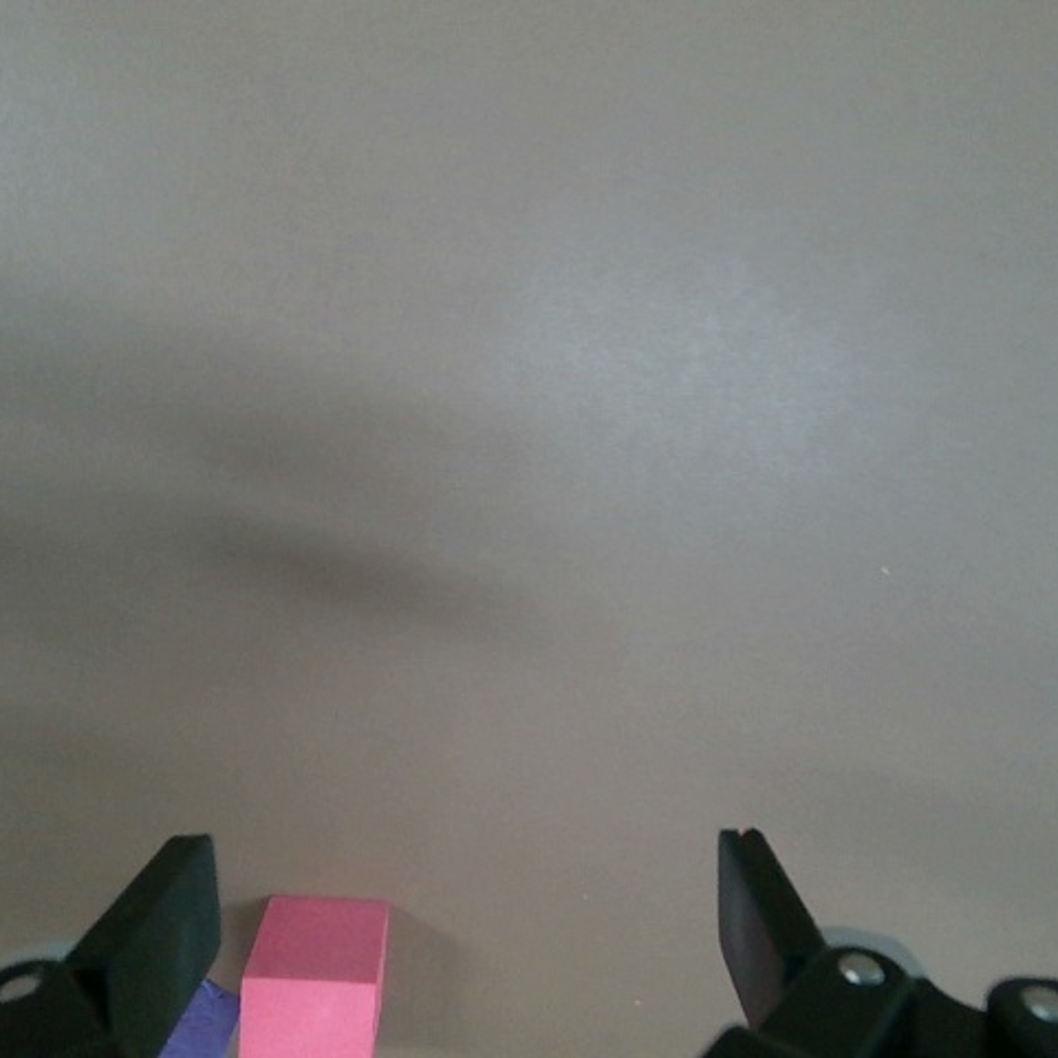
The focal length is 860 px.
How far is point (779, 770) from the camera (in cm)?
42.2
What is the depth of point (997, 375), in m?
0.391
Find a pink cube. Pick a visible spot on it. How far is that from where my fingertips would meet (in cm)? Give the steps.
Where the fingertips would meet: pixel (469, 843), depth ≈ 16.4 cm
Pink cube: pixel (311, 990), depth ≈ 37.0 cm
Forward = object depth - fingertip depth = 37.0 - 16.4 = 20.6 cm
Right of the fingertips ≈ -8.2 cm
Down from the fingertips ≈ 14.0 cm
Distance = sqrt(forward^2 + right^2 + down^2) = sqrt(20.6^2 + (-8.2)^2 + 14.0^2) = 26.2 cm
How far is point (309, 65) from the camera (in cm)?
35.8
